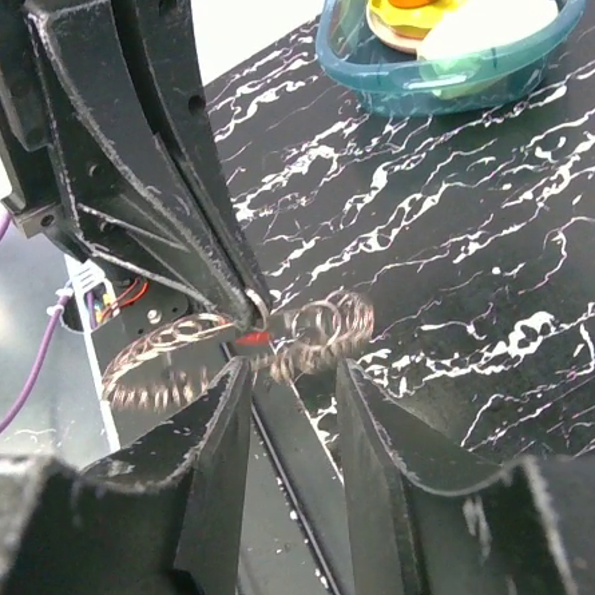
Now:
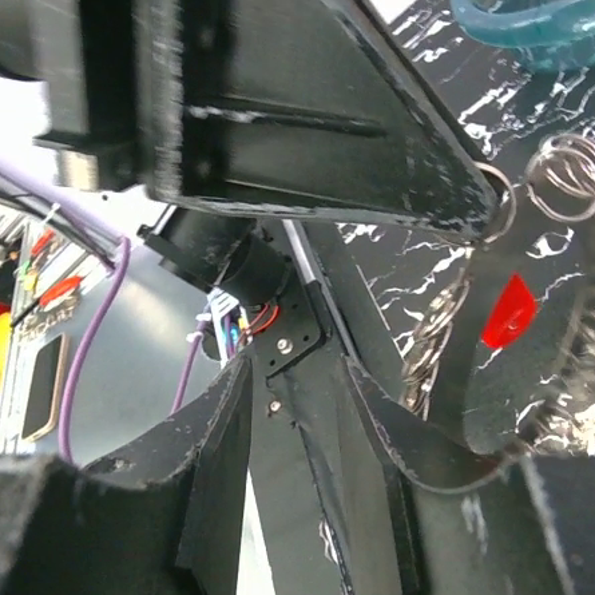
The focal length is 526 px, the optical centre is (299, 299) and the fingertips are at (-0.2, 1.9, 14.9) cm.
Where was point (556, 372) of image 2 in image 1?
[383, 334]
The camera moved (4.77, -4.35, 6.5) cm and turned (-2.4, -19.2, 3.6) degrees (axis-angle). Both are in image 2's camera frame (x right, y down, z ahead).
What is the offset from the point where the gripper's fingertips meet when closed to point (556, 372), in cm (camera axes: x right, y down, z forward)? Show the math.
Same point in image 1: (383, 334)
Lens distortion: small
Without the rotation = (383, 334) rotated by (2.4, 19.2, -3.6) degrees = (583, 303)
Disparity in y = 303 - 372 = -69 px
Pixels from centre = 303 - 299 = 4 px
Depth = (focal length * move down - pixels from centre * move ahead) / disparity = (526 * (-4.35) - 4 * 6.5) / (-69) = (-2288.1 - 26) / (-69) = -2314.1 / (-69) = 33.5 cm
Right of the camera ~ 16.6 cm
Down from the camera ~ 4.7 cm
From the fingertips = (right, down, depth) - fingertips = (16.6, 4.7, 33.5) - (-0.2, 1.9, 14.9) = (16.8, 2.8, 18.6) cm
Is that point where the fingertips would close? no
